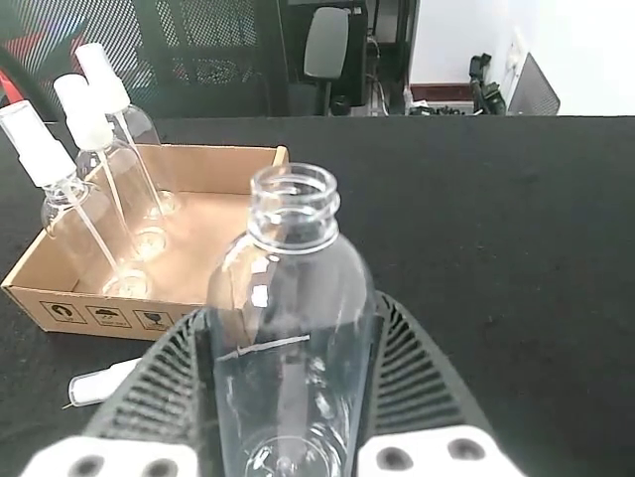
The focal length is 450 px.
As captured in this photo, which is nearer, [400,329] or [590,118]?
[400,329]

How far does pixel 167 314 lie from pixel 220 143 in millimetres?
214

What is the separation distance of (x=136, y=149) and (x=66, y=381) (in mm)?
157

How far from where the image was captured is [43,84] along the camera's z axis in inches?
25.92

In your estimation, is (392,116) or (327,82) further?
(327,82)

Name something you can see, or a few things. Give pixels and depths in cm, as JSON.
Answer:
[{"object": "open bottle", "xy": [288, 328], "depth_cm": 10.3}]

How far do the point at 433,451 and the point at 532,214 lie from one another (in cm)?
30.5

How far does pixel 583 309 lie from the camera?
28.3 cm

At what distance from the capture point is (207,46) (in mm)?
639

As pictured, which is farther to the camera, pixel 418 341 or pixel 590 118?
pixel 590 118

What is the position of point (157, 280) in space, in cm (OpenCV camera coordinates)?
(-11.3, 3.4, 32.8)

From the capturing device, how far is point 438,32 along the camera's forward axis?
4.320 ft

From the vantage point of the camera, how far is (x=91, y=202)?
10.43 inches

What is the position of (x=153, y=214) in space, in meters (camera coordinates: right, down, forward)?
(-0.129, -0.016, 0.365)

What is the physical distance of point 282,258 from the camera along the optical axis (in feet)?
0.334

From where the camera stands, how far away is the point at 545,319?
281 millimetres

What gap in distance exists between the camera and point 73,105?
0.871 feet

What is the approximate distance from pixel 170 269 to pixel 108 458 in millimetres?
271
